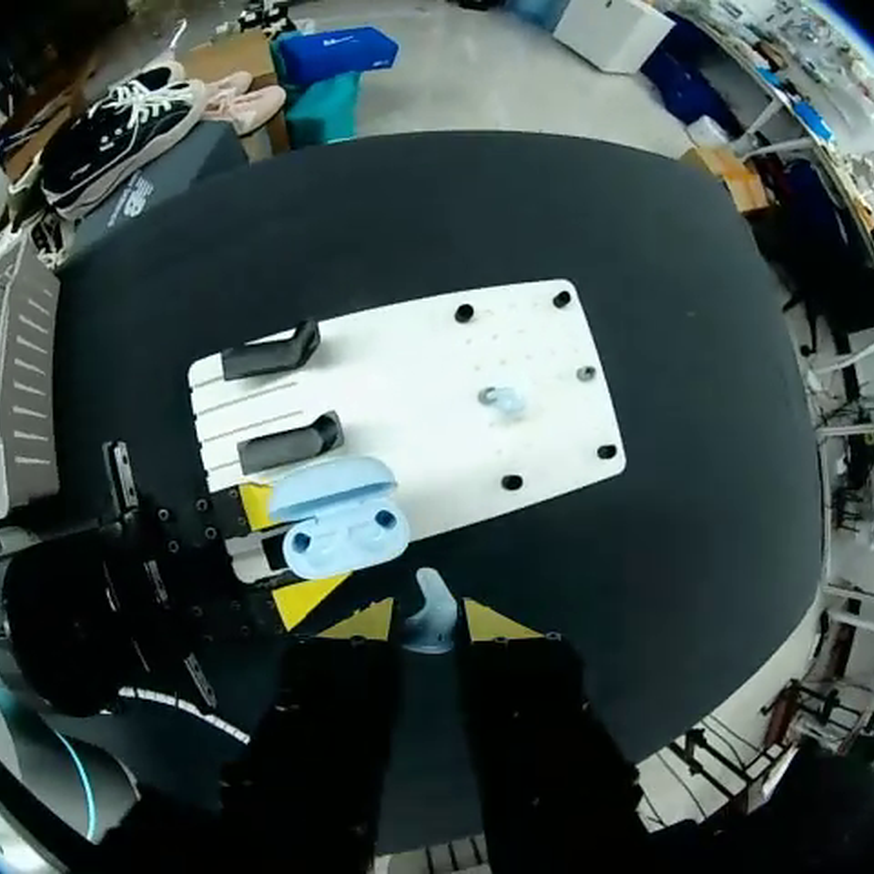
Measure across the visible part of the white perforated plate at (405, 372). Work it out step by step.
Actual size ~ 15.8 cm
Edges: (376, 310), (432, 534)
Size in pixels = sqrt((432 - 376)**2 + (534 - 310)**2) = 231 px
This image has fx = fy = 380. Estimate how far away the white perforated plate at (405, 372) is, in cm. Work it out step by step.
Distance from the camera = focal length * actual size / size in pixels = 380 * 15.8 / 231 = 26.0 cm
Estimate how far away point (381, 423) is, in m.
0.25
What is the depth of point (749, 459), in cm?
30.7
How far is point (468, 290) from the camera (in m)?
0.27
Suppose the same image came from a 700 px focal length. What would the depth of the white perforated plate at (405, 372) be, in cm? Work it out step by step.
Distance from the camera = focal length * actual size / size in pixels = 700 * 15.8 / 231 = 47.9 cm
